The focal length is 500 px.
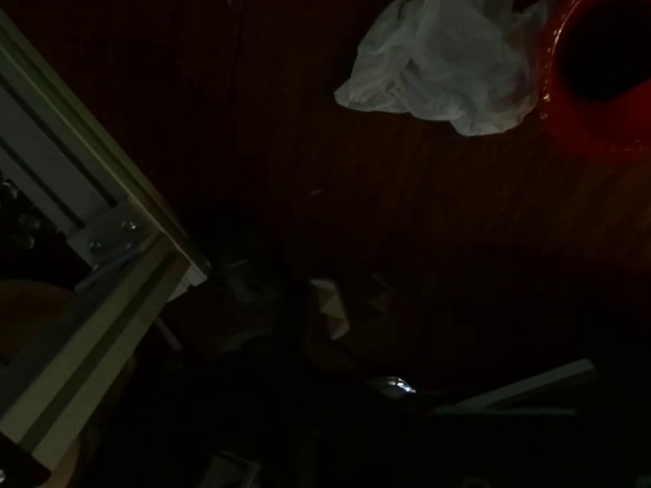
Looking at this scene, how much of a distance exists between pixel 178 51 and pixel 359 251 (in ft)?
0.779

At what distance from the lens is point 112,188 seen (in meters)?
0.431

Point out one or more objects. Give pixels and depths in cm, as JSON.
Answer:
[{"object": "crumpled white bag", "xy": [447, 68], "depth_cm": 40.0}]

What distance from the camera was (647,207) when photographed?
17.46 inches

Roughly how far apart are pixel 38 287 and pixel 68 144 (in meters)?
0.167

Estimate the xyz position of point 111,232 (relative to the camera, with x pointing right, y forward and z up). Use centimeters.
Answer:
(-18.5, 44.2, 1.0)

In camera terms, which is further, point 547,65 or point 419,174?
point 419,174

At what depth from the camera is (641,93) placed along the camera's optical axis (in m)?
0.391

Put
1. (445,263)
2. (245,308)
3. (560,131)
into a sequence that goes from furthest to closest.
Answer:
1. (245,308)
2. (445,263)
3. (560,131)

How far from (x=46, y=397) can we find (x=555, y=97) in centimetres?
39.5

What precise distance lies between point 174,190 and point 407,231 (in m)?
0.223

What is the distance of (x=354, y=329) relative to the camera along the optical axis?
53.2 cm

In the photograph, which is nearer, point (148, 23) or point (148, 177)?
point (148, 23)

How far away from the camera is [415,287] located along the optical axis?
0.502 meters

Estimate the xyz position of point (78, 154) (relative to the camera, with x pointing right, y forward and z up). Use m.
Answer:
(-0.203, 0.421, 0.074)

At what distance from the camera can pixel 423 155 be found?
43.8 cm

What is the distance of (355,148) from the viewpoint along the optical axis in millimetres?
440

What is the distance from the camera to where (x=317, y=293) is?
48.9 centimetres
